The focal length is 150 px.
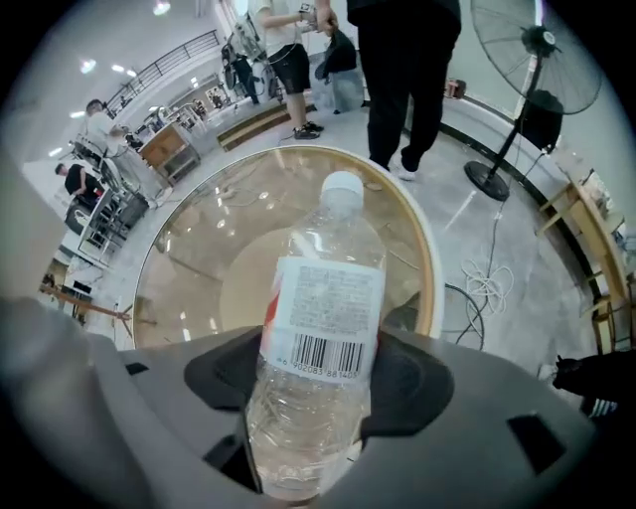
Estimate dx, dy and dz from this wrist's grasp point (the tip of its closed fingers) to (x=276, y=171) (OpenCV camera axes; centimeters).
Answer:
(-10.5, -26.3, 25.5)

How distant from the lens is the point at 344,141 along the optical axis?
3.669ft

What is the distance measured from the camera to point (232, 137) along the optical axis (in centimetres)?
157.8

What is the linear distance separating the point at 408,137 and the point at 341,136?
0.616m

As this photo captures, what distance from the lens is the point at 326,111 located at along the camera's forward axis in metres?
1.619

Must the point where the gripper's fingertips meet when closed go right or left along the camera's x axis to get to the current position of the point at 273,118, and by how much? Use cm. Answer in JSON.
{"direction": "left", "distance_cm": 60.8}

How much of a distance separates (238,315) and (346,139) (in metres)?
1.471

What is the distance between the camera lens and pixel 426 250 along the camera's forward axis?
158 millimetres

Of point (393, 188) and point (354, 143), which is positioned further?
point (354, 143)

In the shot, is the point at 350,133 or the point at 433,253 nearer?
the point at 433,253

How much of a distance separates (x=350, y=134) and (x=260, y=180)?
1271 millimetres

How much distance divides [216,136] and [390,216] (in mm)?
2637

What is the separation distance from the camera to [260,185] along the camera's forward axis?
0.385 m

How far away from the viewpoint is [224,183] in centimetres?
36.1

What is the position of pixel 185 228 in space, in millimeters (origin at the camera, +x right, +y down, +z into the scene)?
(-376, -63, 335)

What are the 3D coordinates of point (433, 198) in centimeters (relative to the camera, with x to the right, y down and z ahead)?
(66.3, -30.1, 71.0)

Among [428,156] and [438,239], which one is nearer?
[438,239]

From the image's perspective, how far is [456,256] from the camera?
55.2 cm

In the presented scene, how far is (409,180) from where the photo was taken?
2.626 feet

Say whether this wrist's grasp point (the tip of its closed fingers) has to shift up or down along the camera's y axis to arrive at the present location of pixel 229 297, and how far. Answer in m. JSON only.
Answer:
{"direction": "down", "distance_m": 0.105}

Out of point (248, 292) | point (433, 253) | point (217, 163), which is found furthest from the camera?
point (217, 163)

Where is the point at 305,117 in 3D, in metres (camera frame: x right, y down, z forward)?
(-0.128, -1.282, 1.156)

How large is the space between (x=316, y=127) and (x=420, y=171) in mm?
1104

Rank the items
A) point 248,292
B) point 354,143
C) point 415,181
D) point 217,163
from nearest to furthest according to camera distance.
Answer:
point 248,292
point 415,181
point 354,143
point 217,163

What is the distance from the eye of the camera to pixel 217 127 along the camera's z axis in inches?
64.95

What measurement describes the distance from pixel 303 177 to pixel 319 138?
1.231 m

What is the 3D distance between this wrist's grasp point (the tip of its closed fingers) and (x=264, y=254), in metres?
0.427
